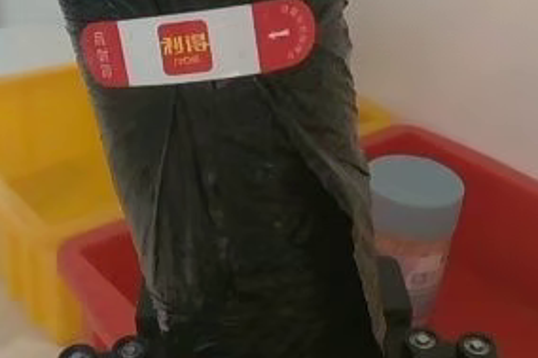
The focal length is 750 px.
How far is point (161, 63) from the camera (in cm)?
11.6
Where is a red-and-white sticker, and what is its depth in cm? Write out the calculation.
Position in the image: (262, 36)
Opposite edges: (86, 60), (315, 30)
Apparent size = √((315 - 86)² + (60 - 30)²) = 231 px
Physical size ≈ 3.7 cm
Depth = focal length · physical size / apparent size = 750 · 3.7 / 231 = 12.0 cm
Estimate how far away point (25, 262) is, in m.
0.348
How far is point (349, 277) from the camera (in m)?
0.140
